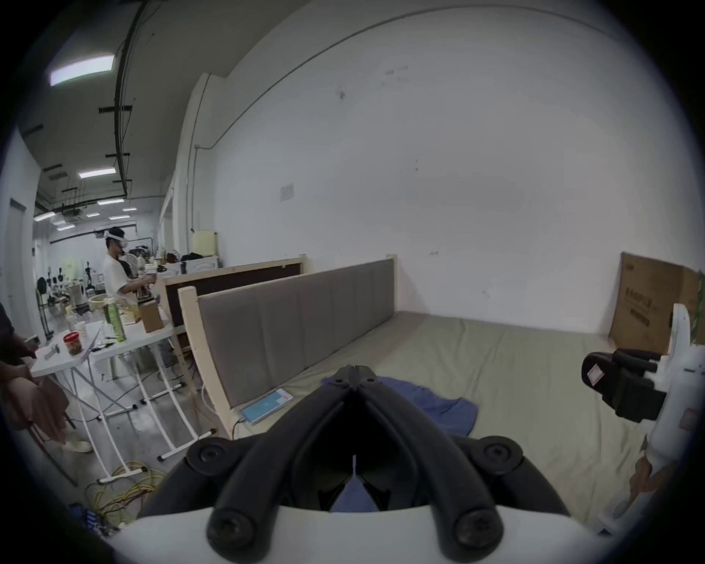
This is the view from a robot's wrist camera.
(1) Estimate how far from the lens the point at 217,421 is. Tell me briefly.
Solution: 88.5 cm or so.
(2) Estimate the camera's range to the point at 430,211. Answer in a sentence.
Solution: That's 117.8 cm.
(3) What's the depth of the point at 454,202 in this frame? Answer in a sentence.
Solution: I'd estimate 108.0 cm.
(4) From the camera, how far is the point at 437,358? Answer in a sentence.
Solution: Its depth is about 76.0 cm.
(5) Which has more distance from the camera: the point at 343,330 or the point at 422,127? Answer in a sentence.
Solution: It's the point at 422,127.
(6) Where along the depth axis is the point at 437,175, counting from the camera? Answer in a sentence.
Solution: I'd estimate 109.9 cm.
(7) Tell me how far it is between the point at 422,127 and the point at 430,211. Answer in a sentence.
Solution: That's roughly 59.0 cm.
